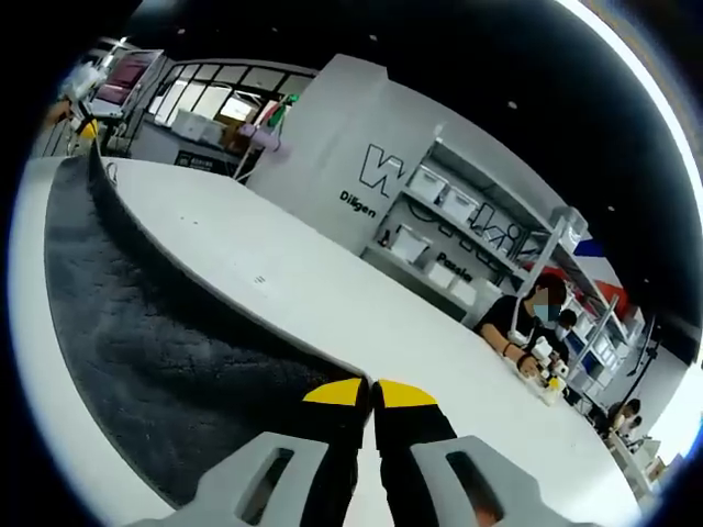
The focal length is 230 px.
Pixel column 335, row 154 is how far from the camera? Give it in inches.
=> 96.2 in from the camera.
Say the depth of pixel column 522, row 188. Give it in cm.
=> Close to 225.8 cm.
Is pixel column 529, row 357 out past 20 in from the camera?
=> Yes
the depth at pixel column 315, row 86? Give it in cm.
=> That's 212.3 cm.
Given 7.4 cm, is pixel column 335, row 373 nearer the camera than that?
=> No
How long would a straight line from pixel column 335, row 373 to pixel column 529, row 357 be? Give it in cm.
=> They're about 94.2 cm apart.
